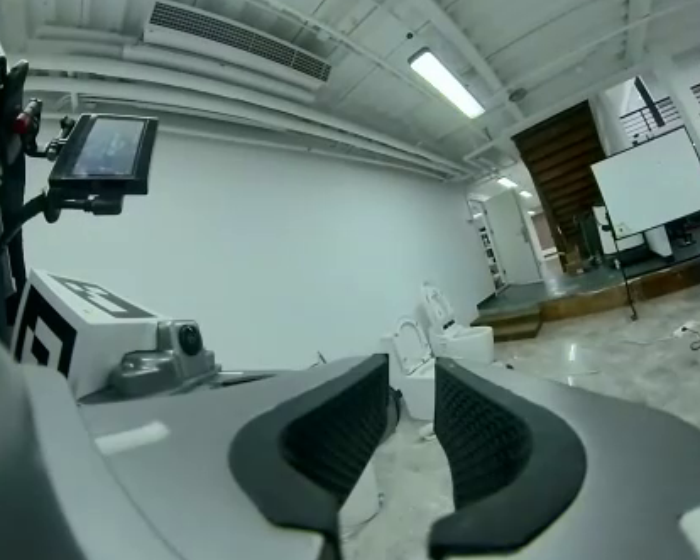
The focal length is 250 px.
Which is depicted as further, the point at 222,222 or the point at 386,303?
the point at 386,303

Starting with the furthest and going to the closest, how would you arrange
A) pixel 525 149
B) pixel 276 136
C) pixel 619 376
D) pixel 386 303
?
pixel 525 149 > pixel 386 303 > pixel 276 136 > pixel 619 376

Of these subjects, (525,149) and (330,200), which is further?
(525,149)

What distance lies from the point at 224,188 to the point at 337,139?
1.063 meters

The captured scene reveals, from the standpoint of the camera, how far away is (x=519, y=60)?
1.502m

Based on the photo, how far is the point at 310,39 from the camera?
52.69 inches

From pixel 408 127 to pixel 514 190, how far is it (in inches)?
113.46

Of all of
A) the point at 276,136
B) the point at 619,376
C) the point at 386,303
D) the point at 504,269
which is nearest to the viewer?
the point at 619,376

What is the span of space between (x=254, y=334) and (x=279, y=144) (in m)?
1.500

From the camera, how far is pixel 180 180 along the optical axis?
1.587 m

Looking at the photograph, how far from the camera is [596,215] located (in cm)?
248.5

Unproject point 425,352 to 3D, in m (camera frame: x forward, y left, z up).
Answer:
(2.045, -0.597, -0.615)

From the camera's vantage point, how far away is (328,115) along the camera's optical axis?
1.848 m

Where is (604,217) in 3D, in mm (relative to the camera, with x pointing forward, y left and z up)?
(2351, -3468, 735)

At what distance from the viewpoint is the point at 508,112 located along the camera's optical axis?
237.7 cm

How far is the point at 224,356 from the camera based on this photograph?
5.348ft

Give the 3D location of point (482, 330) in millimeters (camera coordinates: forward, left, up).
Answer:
(2275, -1259, -535)

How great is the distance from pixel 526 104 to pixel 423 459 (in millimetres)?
3797

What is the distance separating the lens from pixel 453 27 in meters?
1.118

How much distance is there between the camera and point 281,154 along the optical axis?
82.87 inches

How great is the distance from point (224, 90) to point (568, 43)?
3030mm

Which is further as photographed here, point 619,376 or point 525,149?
point 525,149

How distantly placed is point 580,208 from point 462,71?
360.5cm
